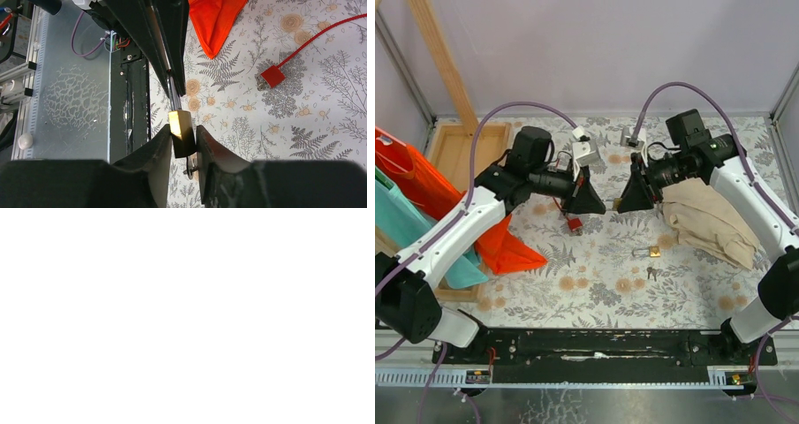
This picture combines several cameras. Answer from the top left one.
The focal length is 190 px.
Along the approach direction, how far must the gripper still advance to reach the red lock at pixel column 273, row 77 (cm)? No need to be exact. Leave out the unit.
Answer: 18
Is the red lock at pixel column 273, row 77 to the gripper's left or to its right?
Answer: right
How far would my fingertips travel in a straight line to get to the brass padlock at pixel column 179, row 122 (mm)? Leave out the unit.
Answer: 28
